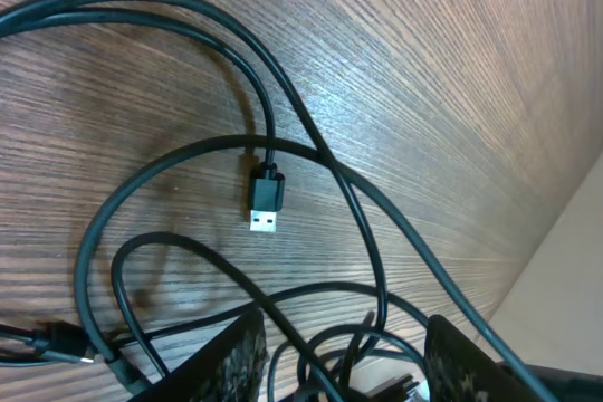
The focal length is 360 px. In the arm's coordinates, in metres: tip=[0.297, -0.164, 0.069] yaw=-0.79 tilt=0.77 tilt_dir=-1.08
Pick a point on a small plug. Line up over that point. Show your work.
Small plug: at (266, 191)
Going straight down, the gripper lands at: (202, 189)
Gap right in the picture ~ 0.023 m
Gap up in the picture ~ -0.008 m
Picture right, in the arm's axes = (cos(yaw), sin(yaw)) = (cos(-0.79), sin(-0.79)) = (0.704, -0.710)
Picture up, in the arm's axes = (-sin(yaw), cos(yaw)) = (0.710, 0.704)
Move = gap right * picture right + gap up * picture up = 0.023 * (0.704, -0.710) + (-0.008) * (0.710, 0.704) = (0.011, -0.022) m
Target = tip + move = (0.297, -0.164) + (0.011, -0.022) = (0.308, -0.186) m
Length of the move = sqrt(0.011**2 + (-0.022)**2) = 0.025 m
Lined up to begin with (within 0.02 m)? 0.025 >= 0.02, so no
